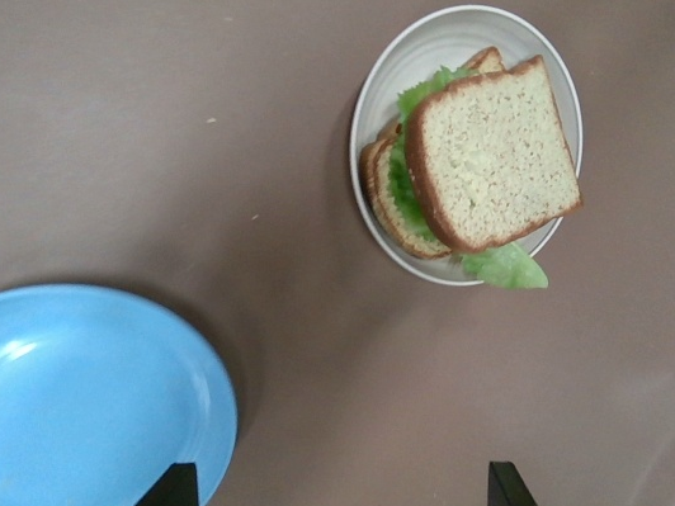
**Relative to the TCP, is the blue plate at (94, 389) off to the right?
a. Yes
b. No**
b.

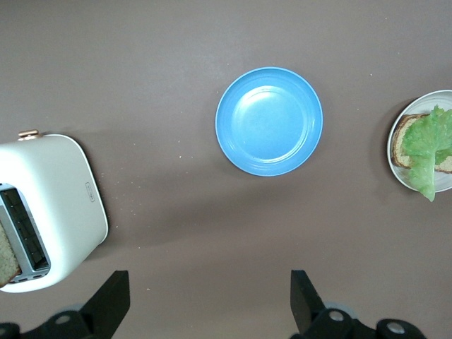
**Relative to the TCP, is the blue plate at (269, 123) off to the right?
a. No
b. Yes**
b.

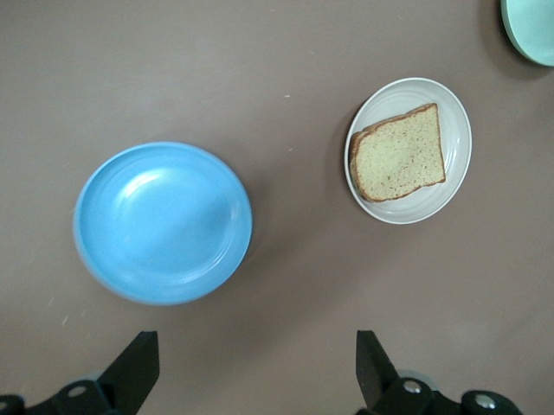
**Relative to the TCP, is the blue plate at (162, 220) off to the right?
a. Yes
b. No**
b.

